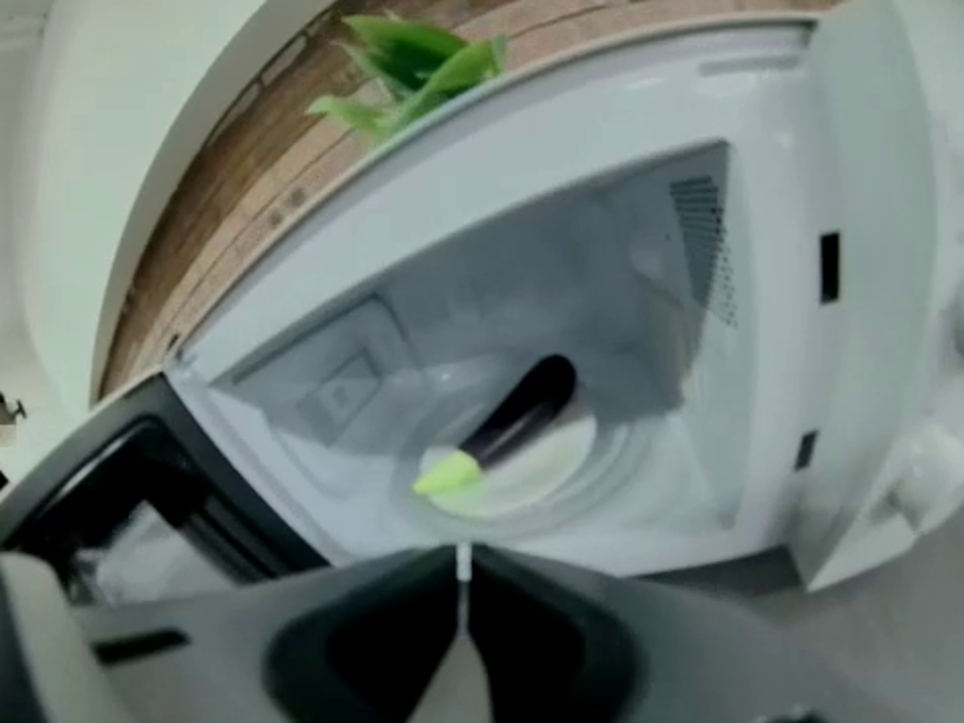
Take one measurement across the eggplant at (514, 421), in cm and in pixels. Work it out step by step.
Actual size ~ 14.1 cm
Edges: (444, 491), (571, 366)
Size in pixels = sqrt((571 - 444)**2 + (491 - 366)**2) = 178 px
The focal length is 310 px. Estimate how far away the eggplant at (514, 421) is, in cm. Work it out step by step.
Depth = focal length * actual size / size in pixels = 310 * 14.1 / 178 = 24.6 cm
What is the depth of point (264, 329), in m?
0.123
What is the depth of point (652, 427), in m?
0.205
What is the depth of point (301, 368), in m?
0.253
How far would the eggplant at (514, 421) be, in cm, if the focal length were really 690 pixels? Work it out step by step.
Depth = focal length * actual size / size in pixels = 690 * 14.1 / 178 = 54.7 cm
